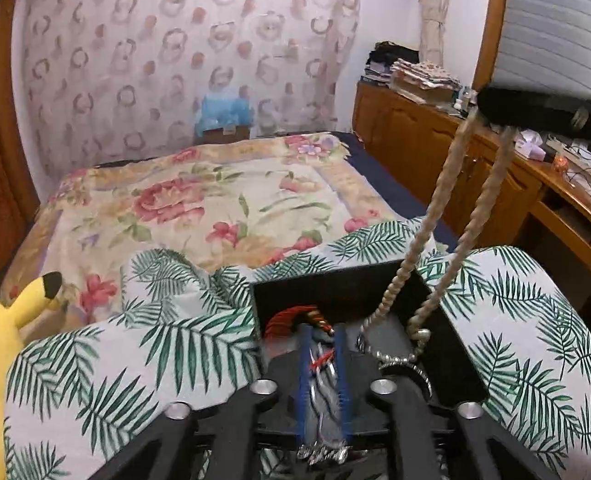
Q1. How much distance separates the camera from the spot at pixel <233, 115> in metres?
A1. 1.68 m.

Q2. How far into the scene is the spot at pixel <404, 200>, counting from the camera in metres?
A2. 0.95 m.

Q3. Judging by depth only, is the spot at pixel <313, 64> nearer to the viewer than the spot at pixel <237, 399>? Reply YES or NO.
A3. NO.

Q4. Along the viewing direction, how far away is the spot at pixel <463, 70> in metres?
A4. 1.37 m.

